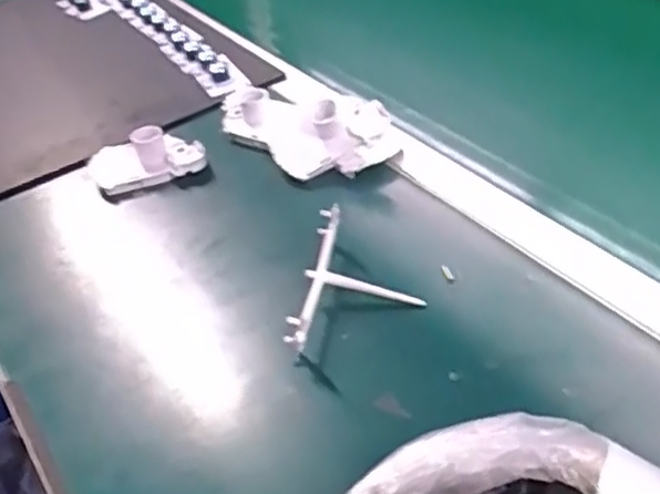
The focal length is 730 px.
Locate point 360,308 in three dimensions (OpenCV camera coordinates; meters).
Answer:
(0.021, 0.043, 0.509)

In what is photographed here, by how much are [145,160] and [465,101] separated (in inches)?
42.95

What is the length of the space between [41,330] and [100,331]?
0.138ft

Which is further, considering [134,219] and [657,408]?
[134,219]

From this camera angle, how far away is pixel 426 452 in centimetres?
36.3

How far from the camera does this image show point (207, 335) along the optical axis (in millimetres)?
499

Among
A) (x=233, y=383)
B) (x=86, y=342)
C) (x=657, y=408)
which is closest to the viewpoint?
(x=657, y=408)

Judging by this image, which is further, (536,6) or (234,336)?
(536,6)

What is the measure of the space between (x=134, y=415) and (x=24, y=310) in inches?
5.59

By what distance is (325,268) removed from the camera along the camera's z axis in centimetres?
51.0

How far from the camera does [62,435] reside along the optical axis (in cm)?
44.4

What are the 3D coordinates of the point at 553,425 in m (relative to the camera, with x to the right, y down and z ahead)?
(0.111, 0.089, 0.362)

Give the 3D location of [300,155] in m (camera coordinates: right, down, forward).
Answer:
(-0.025, -0.077, 0.614)

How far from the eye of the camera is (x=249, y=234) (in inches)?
22.62

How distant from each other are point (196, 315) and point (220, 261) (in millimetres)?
55

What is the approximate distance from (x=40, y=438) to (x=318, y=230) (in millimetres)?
234

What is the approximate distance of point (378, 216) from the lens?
587 millimetres

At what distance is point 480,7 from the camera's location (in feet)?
4.761

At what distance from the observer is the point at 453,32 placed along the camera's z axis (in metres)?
1.466

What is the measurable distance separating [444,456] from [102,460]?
0.202 meters

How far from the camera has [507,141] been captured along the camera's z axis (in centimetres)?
171.1

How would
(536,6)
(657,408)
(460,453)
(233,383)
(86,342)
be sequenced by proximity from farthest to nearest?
1. (536,6)
2. (86,342)
3. (233,383)
4. (657,408)
5. (460,453)

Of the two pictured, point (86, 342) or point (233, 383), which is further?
point (86, 342)
